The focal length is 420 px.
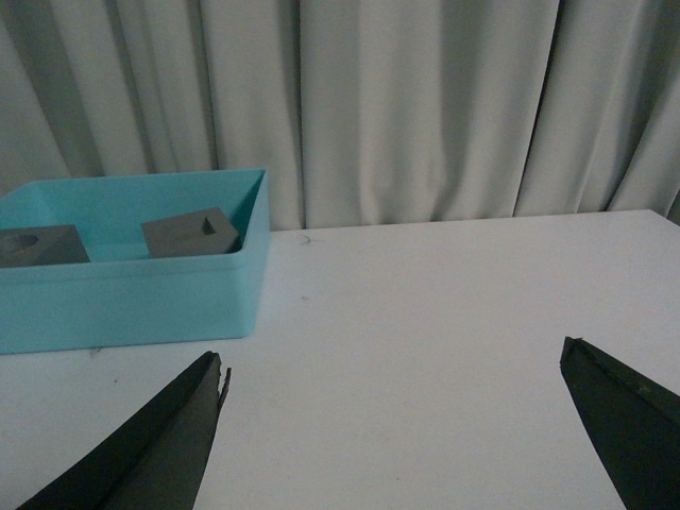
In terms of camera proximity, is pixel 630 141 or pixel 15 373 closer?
pixel 15 373

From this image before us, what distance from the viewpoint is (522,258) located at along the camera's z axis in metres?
0.550

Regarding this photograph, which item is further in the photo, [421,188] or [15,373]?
[421,188]

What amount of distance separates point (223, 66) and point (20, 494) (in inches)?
17.93

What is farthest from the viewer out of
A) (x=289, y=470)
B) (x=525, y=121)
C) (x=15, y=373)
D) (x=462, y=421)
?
(x=525, y=121)

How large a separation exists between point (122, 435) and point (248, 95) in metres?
0.520

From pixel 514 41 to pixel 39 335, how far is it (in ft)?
2.002

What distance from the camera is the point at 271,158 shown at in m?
0.578

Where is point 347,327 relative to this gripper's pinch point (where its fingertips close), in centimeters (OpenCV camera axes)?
(0.0, 4.8, 34.3)

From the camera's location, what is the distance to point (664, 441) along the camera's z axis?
0.238ft

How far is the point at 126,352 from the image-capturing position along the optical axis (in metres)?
0.418

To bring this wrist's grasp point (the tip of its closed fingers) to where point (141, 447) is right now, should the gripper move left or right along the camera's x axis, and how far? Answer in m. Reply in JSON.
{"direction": "left", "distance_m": 0.040}

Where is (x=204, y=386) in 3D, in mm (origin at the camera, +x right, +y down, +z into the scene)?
(-29, 27, 89)

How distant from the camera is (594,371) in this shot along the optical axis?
89mm

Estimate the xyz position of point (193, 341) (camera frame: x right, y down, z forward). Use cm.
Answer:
(-14.9, 8.3, 42.9)

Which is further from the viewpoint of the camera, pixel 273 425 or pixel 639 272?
pixel 639 272

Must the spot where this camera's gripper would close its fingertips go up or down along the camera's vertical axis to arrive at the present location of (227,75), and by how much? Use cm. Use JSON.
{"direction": "up", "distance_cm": 24.5}

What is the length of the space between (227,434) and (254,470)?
0.041 meters

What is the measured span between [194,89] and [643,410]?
1.821ft

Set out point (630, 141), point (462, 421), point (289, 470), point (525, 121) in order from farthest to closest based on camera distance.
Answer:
point (630, 141) → point (525, 121) → point (462, 421) → point (289, 470)

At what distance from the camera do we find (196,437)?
0.086 meters

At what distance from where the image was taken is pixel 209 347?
422 mm

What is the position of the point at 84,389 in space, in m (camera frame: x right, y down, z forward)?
(-0.230, 0.116, 0.376)

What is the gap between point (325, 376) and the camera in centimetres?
38.5

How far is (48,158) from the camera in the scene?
1.824 ft

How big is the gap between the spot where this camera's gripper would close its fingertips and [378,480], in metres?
0.241

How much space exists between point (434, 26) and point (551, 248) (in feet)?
1.064
